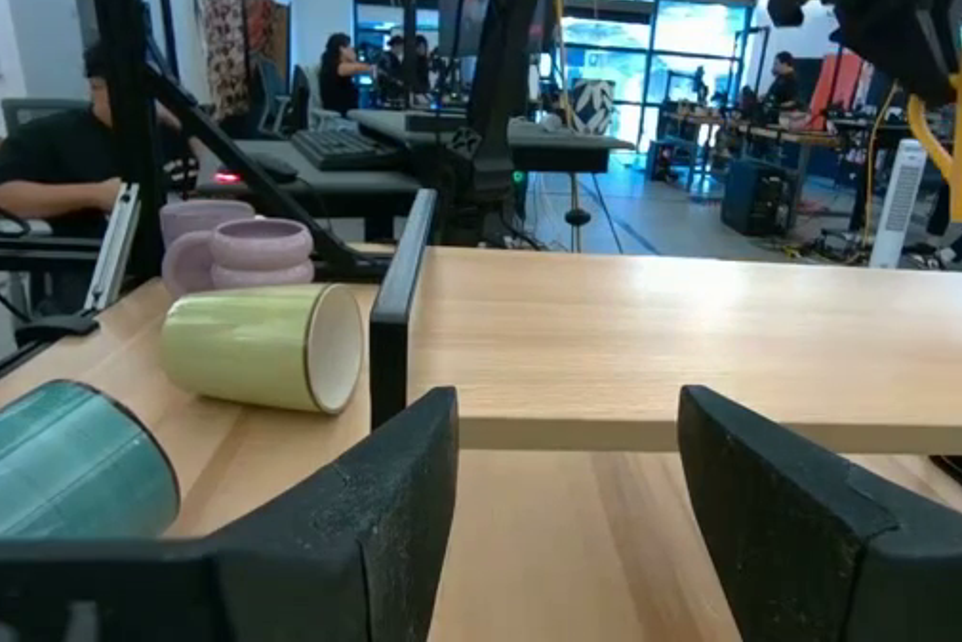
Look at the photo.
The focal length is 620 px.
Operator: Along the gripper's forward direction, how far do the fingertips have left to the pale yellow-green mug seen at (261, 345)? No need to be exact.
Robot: 29 cm
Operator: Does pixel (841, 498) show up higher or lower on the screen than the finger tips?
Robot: lower
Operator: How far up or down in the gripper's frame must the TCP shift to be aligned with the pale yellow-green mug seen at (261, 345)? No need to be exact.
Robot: down: 12 cm
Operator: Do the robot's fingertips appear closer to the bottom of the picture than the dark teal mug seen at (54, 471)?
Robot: no
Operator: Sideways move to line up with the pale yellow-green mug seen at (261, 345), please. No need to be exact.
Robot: left: 19 cm
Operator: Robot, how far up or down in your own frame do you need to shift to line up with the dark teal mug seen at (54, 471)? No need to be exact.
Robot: down: 10 cm
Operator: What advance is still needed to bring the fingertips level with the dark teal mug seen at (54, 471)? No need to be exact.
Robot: 12 cm
